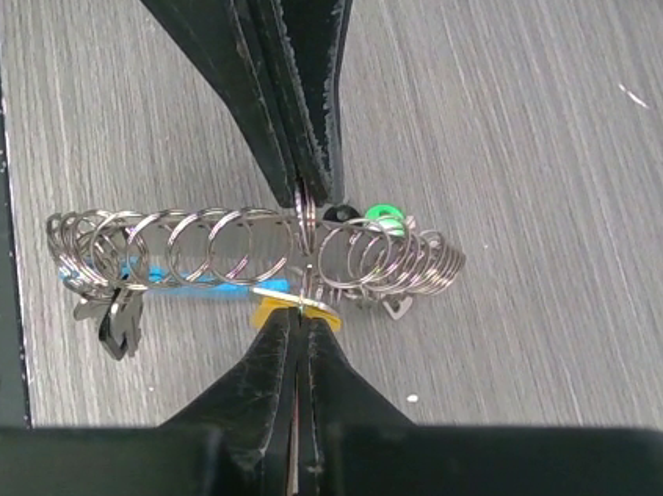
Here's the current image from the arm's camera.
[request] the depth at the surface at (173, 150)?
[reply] Roughly 12.9 inches.
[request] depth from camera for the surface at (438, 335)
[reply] About 13.1 inches.
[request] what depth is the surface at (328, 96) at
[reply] Estimated at 4.8 inches.
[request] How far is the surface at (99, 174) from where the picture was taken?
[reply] Its depth is about 12.5 inches.
